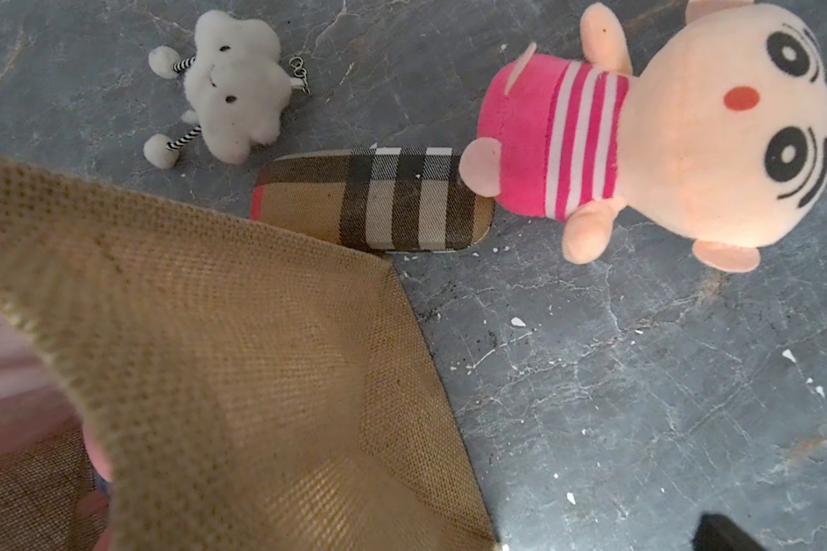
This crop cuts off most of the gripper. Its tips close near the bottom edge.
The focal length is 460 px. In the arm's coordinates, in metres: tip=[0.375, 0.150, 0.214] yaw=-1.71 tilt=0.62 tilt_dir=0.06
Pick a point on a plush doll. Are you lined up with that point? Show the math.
Plush doll: at (702, 142)
Spot straight below the gripper: (526, 405)
Error right in the picture ≈ 0.086 m
Error up in the picture ≈ 0.123 m
Picture right, in the arm's axes = (cos(yaw), sin(yaw)) = (cos(-1.71), sin(-1.71)) = (-0.139, -0.990)
Picture up, in the arm's axes = (-sin(yaw), cos(yaw)) = (0.990, -0.139)
Move = error right × picture right + error up × picture up = 0.086 × (-0.139, -0.990) + 0.123 × (0.990, -0.139) = (0.110, -0.102) m
Target = tip + move = (0.375, 0.150) + (0.110, -0.102) = (0.485, 0.048) m
Distance to move = √(0.110² + (-0.102)²) = 0.150 m
Lined up (within 0.02 m)? 0.150 ≥ 0.02, so no
